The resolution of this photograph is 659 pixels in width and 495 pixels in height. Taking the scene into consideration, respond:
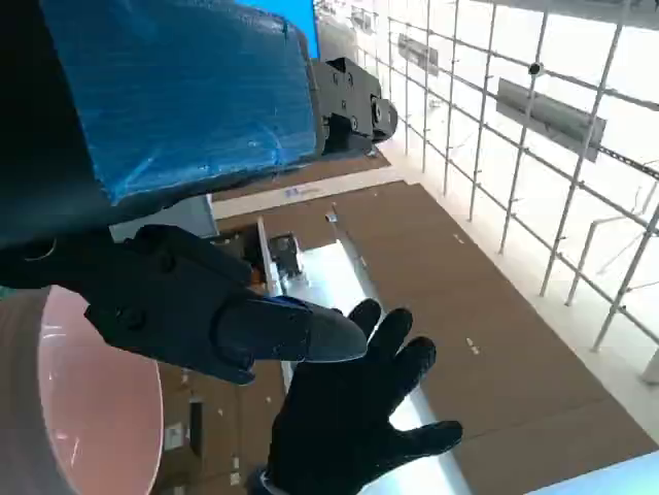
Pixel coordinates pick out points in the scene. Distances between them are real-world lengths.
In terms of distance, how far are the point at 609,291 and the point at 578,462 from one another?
1385mm

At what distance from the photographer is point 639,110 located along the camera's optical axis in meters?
2.469

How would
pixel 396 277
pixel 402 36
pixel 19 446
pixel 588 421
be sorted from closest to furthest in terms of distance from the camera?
pixel 19 446
pixel 588 421
pixel 396 277
pixel 402 36

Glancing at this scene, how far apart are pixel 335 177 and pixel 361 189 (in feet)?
1.609

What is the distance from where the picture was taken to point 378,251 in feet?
10.844

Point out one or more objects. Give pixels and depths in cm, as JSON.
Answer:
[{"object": "glove", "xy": [355, 413], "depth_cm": 29.3}]

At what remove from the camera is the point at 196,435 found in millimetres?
1997

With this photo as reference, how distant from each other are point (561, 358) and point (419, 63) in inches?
138.89

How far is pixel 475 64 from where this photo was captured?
12.354ft

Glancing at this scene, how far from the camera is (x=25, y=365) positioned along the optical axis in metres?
0.235

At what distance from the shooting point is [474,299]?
9.256 feet

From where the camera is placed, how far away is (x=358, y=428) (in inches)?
11.41

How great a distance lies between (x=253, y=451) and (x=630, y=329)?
2.546 metres

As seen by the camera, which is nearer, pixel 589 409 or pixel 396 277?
pixel 589 409

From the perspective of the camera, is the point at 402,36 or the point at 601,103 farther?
the point at 402,36

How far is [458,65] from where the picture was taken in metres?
3.986

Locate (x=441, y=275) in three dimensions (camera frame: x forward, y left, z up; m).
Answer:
(3.028, -0.847, -0.193)

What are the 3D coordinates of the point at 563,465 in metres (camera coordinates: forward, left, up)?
(1.943, -1.146, -1.047)
